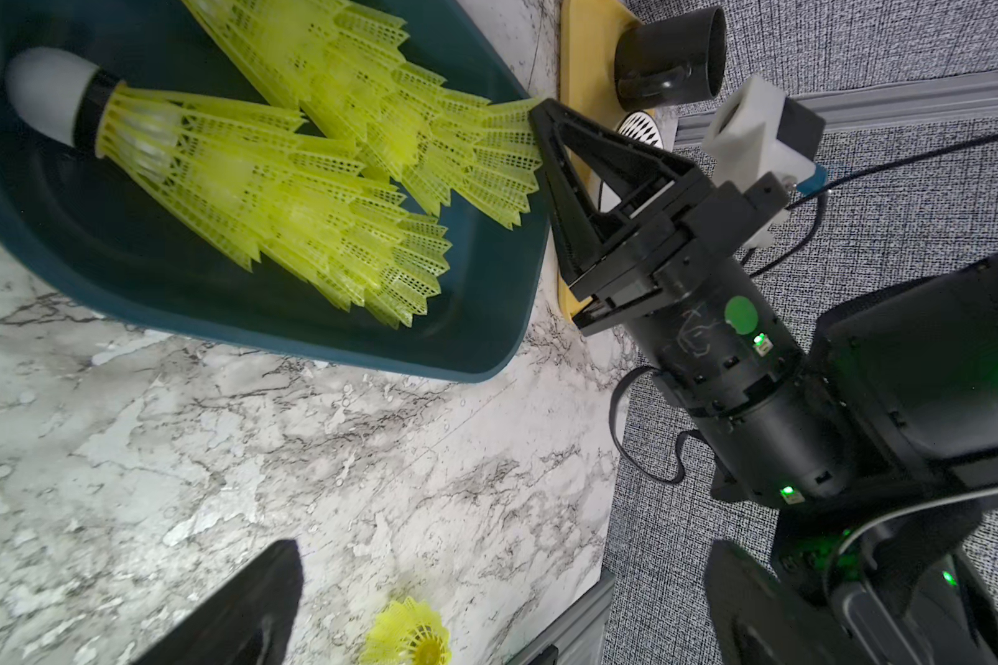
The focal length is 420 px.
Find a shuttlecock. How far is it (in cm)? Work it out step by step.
Location: (406, 651)
Opposite edges: (365, 643), (448, 643)
Size in pixels = 448 - 365 = 83 px
Physical size: about 6.4 cm
Depth = focal length * physical size / size in pixels = 420 * 6.4 / 83 = 32.4 cm
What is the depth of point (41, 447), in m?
0.152
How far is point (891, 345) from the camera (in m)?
0.140
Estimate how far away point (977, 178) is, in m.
0.518
